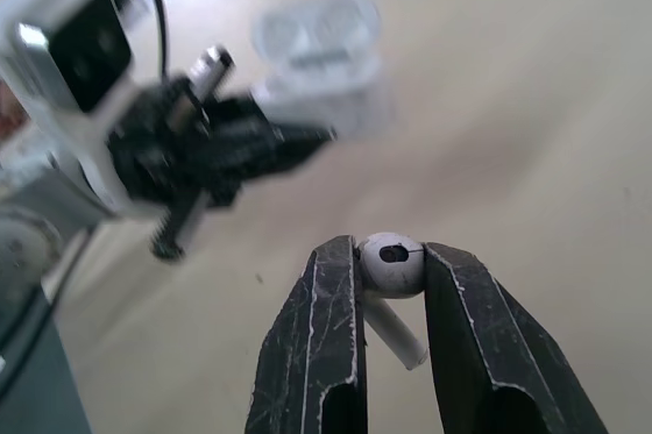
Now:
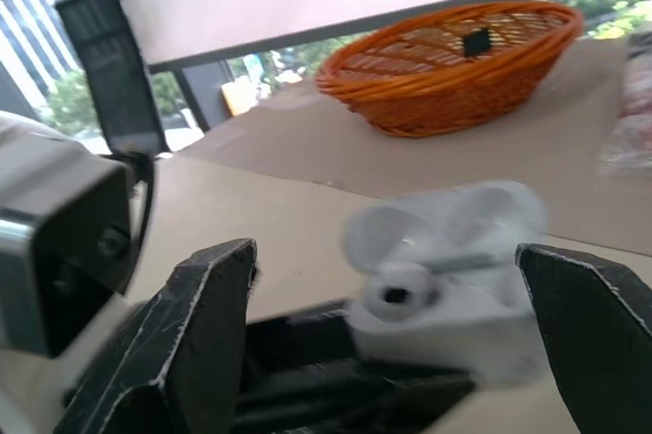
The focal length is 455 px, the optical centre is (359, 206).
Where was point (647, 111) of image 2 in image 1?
out of view
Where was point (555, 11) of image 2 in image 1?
out of view
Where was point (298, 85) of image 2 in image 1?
out of view
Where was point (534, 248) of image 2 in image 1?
on the gripper
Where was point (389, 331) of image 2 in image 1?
moved
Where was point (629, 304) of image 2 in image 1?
on the gripper
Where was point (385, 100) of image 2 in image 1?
out of view
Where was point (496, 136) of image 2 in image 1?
out of view
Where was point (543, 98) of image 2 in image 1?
out of view
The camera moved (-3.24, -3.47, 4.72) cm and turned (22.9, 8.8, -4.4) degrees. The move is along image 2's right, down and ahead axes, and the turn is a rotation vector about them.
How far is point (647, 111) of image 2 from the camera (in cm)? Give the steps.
Match in image 1: out of view, so can't triangulate
Estimated depth ≈ 31.7 cm
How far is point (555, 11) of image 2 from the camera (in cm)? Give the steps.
Match in image 1: out of view, so can't triangulate
Estimated depth ≈ 45.6 cm
